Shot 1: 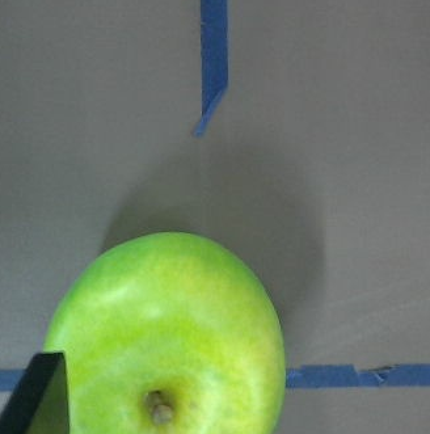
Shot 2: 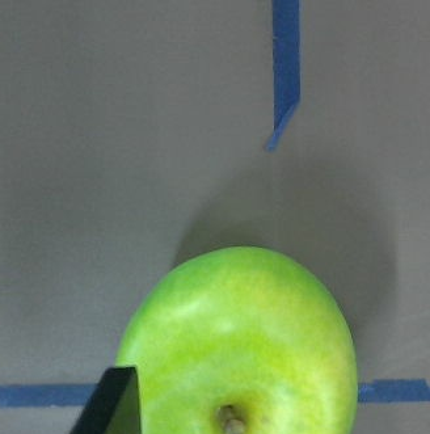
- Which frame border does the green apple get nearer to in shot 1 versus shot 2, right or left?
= left
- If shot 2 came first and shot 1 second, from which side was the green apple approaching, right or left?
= right
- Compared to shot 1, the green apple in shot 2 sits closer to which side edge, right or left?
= right
